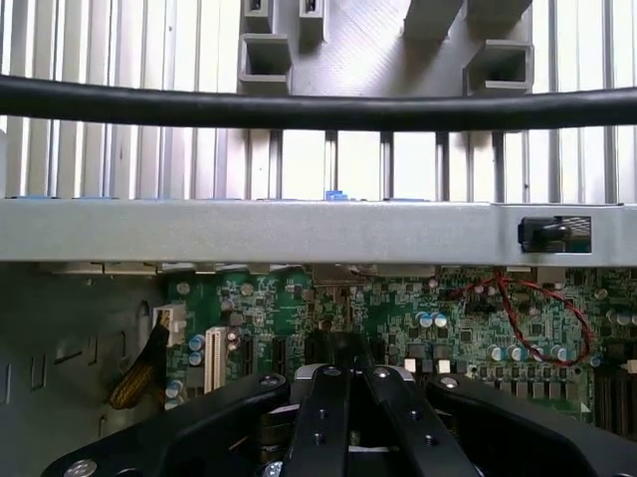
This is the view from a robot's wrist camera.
Measured from the camera, the point at (511, 55) sits behind the point at (113, 234) by 0.138 m.
The camera is separated from the point at (544, 241) by 0.102 m.
Looking through the camera, the point at (629, 222) is about 0.103 m away.
Measured from the camera, the point at (75, 24) is 0.277 m away.
From the lens, the point at (375, 178) is about 0.277 m away.
The camera is separated from the point at (433, 62) by 0.275 m.
